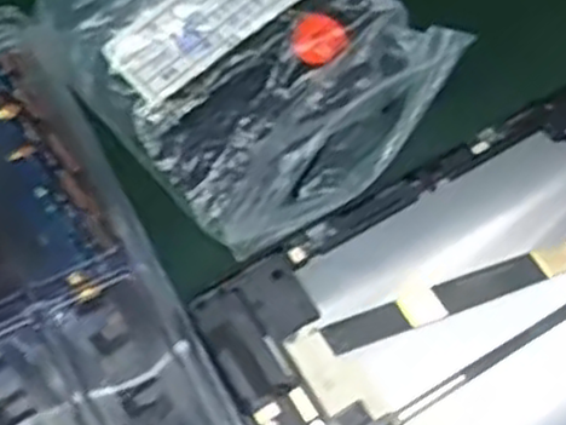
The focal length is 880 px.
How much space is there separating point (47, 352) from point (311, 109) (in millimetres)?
153

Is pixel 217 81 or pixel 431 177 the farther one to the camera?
pixel 217 81

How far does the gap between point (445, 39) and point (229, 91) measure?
103 mm

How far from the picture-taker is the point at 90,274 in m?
0.371

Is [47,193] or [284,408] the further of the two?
[47,193]

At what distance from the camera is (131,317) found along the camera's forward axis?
14.33 inches

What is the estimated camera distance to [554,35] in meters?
1.300

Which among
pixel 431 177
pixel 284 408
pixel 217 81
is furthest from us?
pixel 217 81

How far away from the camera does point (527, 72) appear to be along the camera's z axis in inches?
54.57

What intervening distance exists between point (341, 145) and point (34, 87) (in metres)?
0.137

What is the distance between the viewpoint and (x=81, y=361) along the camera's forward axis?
359 millimetres

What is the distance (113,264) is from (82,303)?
0.020 metres

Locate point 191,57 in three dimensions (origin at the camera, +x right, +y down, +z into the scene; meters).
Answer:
(-0.041, -0.071, 0.422)

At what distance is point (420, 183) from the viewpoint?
38.3 cm

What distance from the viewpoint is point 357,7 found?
43.7 centimetres

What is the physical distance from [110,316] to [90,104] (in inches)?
4.42

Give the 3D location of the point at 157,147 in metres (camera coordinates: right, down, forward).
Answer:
(-0.056, -0.029, 0.413)

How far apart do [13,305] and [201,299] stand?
0.074 metres

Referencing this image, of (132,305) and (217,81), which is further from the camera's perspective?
(217,81)

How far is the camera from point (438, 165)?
15.10 inches

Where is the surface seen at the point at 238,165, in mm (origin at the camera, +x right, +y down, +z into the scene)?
(-19, -21, 408)

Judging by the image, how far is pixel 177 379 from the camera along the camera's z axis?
0.354 m

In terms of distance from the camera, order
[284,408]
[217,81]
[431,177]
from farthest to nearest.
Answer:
[217,81]
[431,177]
[284,408]
